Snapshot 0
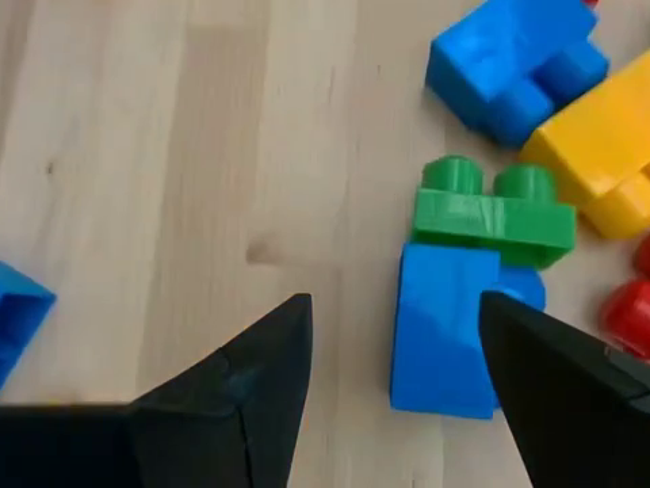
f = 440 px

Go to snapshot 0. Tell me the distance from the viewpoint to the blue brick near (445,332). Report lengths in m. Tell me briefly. I'd estimate 0.162 meters.
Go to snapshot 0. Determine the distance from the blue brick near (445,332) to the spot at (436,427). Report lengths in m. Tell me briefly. About 0.054 meters, straight-line.
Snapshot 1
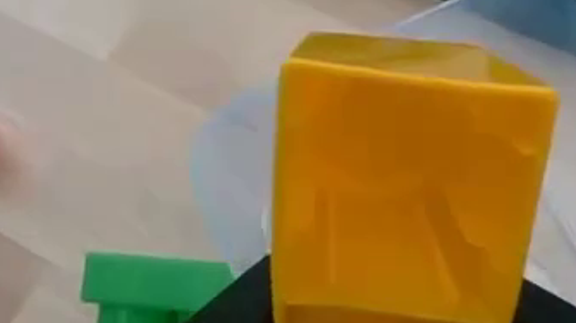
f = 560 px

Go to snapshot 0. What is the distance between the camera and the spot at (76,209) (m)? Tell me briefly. Depth: 0.232 meters.
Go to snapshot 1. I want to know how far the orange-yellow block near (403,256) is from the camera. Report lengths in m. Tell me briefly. 0.071 meters from the camera.
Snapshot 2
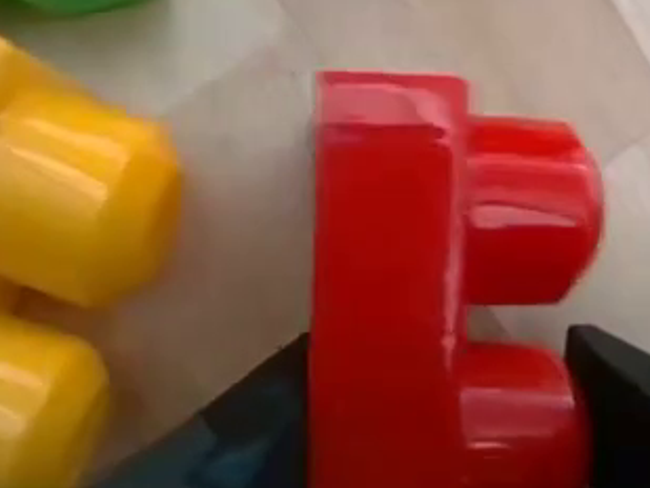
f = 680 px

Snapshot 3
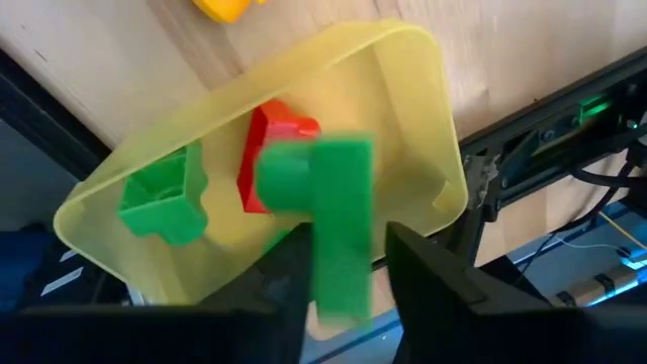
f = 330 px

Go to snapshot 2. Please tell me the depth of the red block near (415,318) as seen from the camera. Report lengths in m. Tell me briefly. About 0.084 meters.
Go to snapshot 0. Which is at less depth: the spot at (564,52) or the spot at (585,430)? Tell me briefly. The spot at (585,430).
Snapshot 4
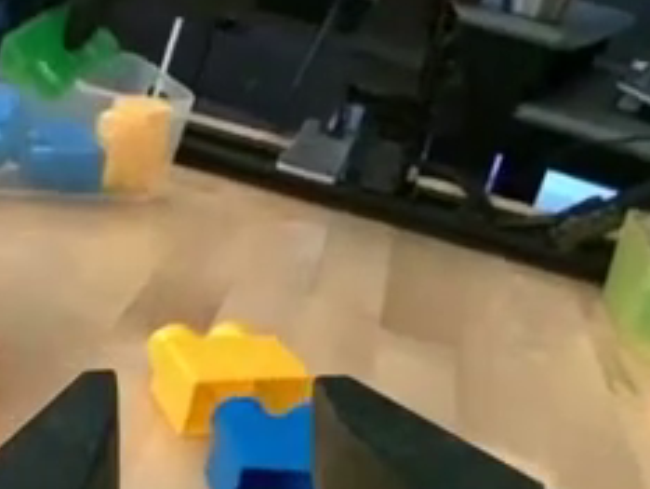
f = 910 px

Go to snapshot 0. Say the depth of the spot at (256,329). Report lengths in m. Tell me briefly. Looks like 0.085 meters.
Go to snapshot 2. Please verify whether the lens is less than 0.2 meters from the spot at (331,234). yes
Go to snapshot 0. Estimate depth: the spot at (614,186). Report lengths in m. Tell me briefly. Looks like 0.169 meters.
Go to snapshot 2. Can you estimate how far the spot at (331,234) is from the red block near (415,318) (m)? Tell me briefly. ~0.015 meters
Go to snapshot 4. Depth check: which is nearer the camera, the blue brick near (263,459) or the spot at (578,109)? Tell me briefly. The blue brick near (263,459).
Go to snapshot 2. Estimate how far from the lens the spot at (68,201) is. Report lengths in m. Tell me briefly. Its depth is about 0.086 meters.
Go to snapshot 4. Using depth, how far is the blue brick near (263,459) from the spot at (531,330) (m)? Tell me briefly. I get 0.329 meters.
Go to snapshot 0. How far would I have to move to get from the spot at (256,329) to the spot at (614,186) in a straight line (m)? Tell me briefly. Somewhere around 0.158 meters.
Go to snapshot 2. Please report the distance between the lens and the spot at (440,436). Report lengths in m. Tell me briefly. It's 0.084 meters away.
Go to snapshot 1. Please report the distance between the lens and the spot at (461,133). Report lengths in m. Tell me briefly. About 0.067 meters from the camera.
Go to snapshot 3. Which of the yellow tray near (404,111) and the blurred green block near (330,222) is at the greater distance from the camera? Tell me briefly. The yellow tray, I'd say.
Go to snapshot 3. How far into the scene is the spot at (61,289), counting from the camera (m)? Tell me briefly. I'd estimate 0.304 meters.
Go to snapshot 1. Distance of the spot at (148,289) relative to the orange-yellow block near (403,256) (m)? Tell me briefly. Best guess: 0.158 meters.
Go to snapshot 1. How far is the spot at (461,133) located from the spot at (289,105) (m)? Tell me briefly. They're about 0.021 meters apart.
